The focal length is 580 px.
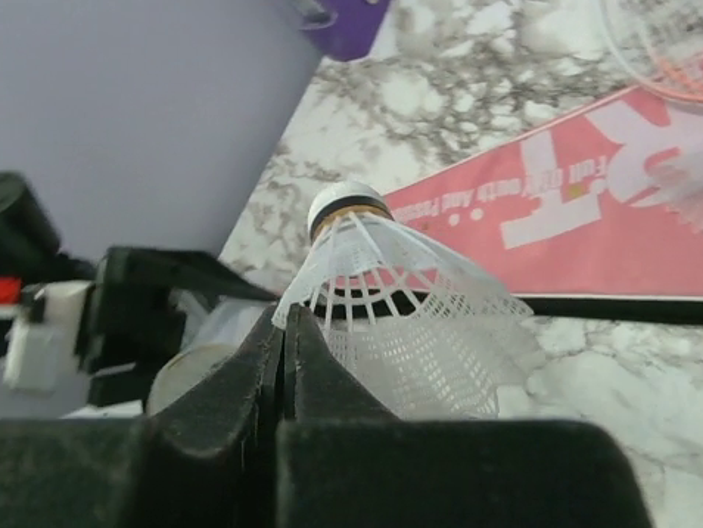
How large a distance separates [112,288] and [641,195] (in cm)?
38.5

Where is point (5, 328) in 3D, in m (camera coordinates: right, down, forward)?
(-0.256, 0.048, 0.412)

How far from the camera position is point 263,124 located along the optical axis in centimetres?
85.3

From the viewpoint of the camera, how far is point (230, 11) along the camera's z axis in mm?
760

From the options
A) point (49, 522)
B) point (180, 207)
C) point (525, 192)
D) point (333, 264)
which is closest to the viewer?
point (49, 522)

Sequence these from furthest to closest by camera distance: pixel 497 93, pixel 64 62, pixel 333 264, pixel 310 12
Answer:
pixel 310 12
pixel 64 62
pixel 497 93
pixel 333 264

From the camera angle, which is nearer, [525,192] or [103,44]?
[525,192]

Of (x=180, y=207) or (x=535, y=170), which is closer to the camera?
(x=535, y=170)

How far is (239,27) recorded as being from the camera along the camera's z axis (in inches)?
30.55

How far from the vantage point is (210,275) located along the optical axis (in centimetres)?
42.5

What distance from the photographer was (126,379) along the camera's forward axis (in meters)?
0.387

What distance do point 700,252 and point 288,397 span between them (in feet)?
1.318

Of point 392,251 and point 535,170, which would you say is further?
point 535,170

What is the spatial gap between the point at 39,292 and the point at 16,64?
1.480 feet

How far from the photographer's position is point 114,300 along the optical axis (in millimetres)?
382

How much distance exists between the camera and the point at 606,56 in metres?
0.509

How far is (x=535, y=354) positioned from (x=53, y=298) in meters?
0.361

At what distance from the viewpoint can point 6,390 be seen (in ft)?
2.567

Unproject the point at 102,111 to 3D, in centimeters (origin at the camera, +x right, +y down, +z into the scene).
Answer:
(-32.2, -19.7, 71.8)

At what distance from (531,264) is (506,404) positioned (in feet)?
0.379

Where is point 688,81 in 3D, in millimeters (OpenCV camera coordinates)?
(248, -135, 434)

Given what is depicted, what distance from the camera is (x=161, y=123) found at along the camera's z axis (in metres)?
0.767

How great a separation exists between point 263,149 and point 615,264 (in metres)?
0.570
